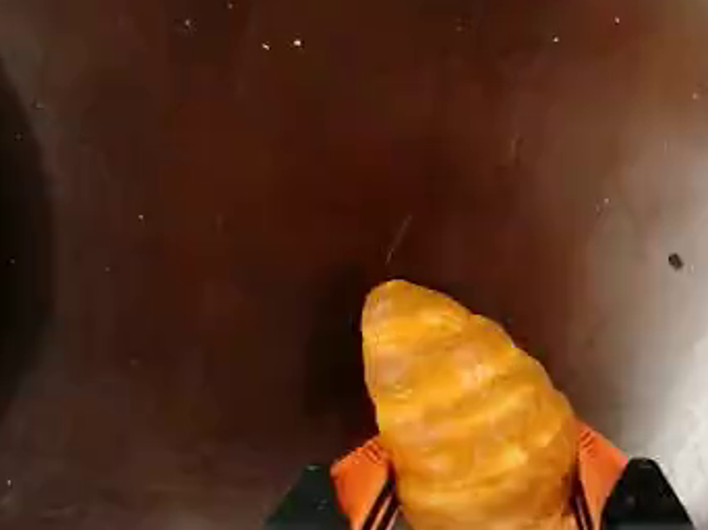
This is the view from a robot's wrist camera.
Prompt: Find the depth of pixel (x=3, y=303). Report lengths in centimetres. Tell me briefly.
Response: From the viewpoint of this photo, pixel (x=3, y=303) is 18.8 centimetres away.

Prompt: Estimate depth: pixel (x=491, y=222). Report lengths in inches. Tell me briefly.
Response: Pixel (x=491, y=222) lies at roughly 6.7 inches from the camera.

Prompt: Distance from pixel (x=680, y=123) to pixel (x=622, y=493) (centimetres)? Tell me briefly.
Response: Between pixel (x=622, y=493) and pixel (x=680, y=123), the distance is 12.7 centimetres.

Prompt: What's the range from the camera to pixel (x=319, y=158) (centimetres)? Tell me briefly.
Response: The camera sees pixel (x=319, y=158) at a depth of 17.3 centimetres.

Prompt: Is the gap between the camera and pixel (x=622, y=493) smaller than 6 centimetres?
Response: No.

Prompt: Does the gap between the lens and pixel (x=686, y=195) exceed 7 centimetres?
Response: Yes.

